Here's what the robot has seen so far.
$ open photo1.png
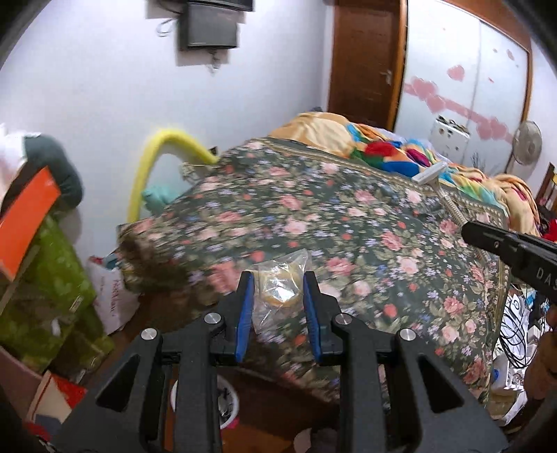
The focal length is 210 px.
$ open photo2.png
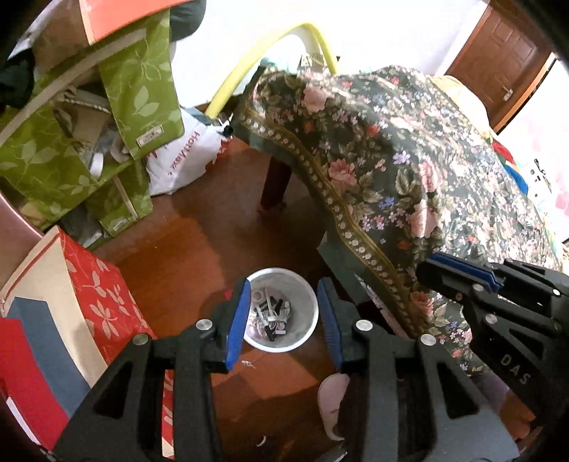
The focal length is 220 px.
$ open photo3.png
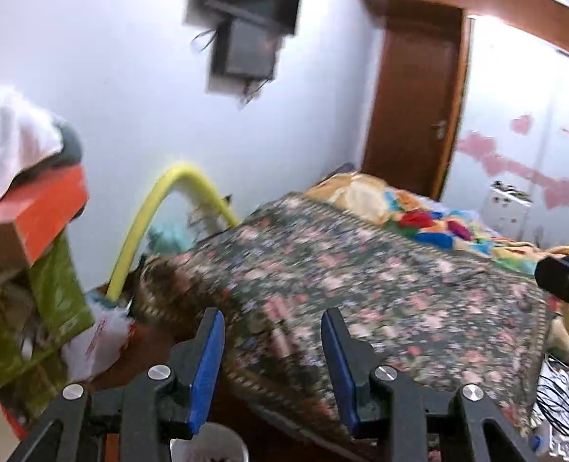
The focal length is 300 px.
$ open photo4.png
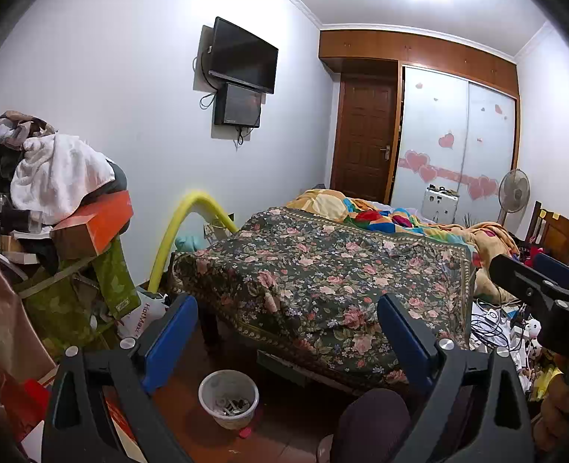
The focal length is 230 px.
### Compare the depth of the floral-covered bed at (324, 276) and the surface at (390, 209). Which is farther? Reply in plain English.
The surface at (390, 209) is further.

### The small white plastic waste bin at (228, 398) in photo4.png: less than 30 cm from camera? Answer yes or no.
No

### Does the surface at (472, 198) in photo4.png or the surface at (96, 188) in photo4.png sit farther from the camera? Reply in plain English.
The surface at (472, 198) in photo4.png, it's more distant.

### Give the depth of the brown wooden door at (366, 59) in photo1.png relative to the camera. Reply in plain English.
It's roughly 188.3 cm from the lens.

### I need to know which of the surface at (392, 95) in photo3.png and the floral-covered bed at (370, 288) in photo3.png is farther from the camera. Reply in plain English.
The surface at (392, 95) in photo3.png, it's more distant.

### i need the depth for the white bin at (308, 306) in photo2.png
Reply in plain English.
Roughly 47.0 cm.

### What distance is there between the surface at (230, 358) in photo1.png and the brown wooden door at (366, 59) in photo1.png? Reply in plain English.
Just about 297.6 cm.

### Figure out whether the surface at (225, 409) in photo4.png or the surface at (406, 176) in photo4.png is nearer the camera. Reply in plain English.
The surface at (225, 409) in photo4.png is nearer.

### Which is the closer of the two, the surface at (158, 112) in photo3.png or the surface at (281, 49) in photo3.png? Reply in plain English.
The nearer one is the surface at (158, 112) in photo3.png.

